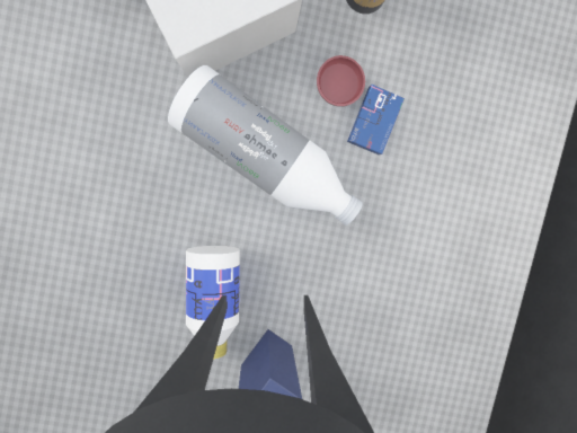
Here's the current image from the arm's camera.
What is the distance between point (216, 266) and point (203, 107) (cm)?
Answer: 15.1 centimetres.
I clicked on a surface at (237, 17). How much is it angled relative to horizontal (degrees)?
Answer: 0°.
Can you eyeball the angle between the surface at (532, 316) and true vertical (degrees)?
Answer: 0°.
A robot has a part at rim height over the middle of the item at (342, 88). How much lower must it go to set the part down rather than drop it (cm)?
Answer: 1.0 centimetres.
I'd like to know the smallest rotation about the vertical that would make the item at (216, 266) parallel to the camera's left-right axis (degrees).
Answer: 89°.
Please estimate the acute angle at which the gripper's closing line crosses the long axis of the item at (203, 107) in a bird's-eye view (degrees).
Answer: 35°.
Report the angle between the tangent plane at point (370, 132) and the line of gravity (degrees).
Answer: 90°.
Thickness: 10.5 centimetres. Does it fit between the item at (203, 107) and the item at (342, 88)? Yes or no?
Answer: No.
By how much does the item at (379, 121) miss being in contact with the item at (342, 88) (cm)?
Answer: 0.6 centimetres.
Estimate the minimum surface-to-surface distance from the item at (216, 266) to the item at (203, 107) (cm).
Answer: 6.6 centimetres.
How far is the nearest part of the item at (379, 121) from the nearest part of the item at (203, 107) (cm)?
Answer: 3.7 centimetres.
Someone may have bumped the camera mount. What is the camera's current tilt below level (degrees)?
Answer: 84°.
